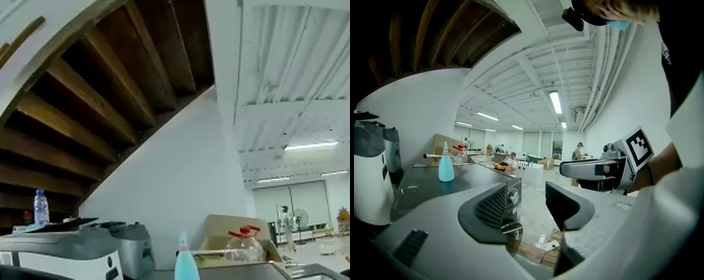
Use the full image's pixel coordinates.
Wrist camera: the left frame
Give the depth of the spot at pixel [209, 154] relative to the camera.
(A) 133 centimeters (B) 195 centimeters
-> (B)
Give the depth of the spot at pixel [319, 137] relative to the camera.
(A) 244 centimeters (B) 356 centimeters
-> (B)
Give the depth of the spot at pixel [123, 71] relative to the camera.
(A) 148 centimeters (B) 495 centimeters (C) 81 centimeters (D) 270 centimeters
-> (A)
